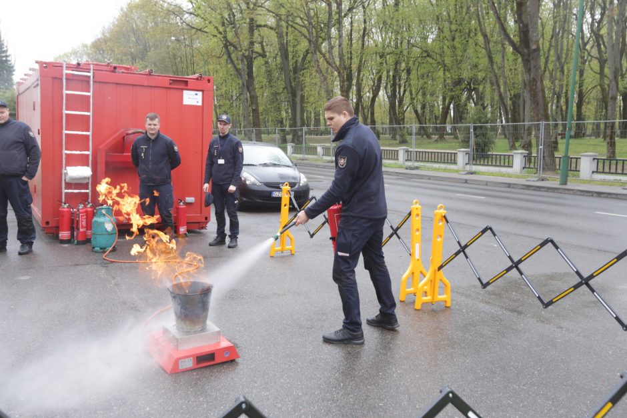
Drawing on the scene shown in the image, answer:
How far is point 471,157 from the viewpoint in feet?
82.3

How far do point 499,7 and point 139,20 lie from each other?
36.3 meters

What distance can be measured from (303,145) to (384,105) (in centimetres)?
3936

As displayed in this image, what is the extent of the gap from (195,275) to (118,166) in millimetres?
3143

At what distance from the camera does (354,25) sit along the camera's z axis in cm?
4484

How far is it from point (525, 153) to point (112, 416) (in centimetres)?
2247

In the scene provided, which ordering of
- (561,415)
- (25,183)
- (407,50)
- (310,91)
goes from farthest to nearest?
(310,91) > (407,50) > (25,183) > (561,415)

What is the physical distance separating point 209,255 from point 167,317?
286 centimetres

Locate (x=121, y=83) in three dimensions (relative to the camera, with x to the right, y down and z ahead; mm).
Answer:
(-3166, -2081, 8719)

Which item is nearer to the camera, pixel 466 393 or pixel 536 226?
pixel 466 393

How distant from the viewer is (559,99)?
40.8 metres

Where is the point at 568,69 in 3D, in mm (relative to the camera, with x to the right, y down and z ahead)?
(22253, -12159, 46062)

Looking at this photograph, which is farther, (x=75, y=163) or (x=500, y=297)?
(x=75, y=163)

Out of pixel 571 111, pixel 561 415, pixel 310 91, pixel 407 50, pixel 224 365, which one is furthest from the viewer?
pixel 310 91

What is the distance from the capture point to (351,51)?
40.6 metres

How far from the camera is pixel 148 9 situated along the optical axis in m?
37.2

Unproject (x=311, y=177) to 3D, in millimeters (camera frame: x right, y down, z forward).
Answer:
(-73, -1393, 22984)

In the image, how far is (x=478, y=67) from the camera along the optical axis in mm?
40219

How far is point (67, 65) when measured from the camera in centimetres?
823

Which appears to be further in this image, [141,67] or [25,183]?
[141,67]

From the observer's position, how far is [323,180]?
21.2 m

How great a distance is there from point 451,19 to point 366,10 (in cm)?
647

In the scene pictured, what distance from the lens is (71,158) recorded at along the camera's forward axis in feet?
27.9
